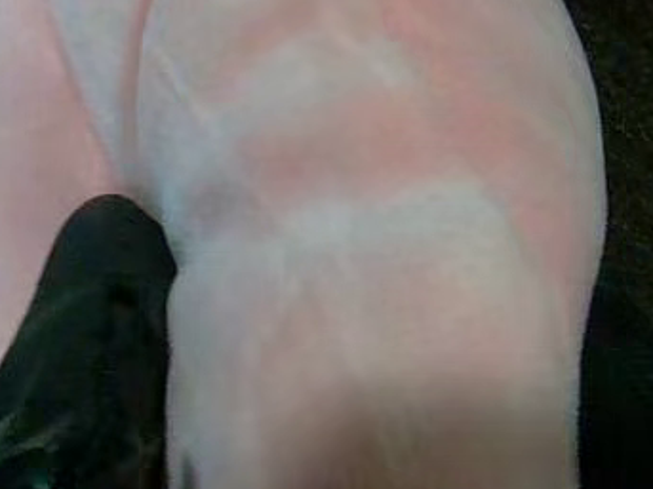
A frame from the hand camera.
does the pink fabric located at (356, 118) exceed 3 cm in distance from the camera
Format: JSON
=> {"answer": true}
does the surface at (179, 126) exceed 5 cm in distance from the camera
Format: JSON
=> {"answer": true}
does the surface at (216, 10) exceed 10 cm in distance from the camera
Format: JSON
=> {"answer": false}
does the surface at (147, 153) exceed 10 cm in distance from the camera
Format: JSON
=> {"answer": false}
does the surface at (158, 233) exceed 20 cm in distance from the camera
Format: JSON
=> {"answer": false}
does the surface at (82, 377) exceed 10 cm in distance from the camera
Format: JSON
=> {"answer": false}
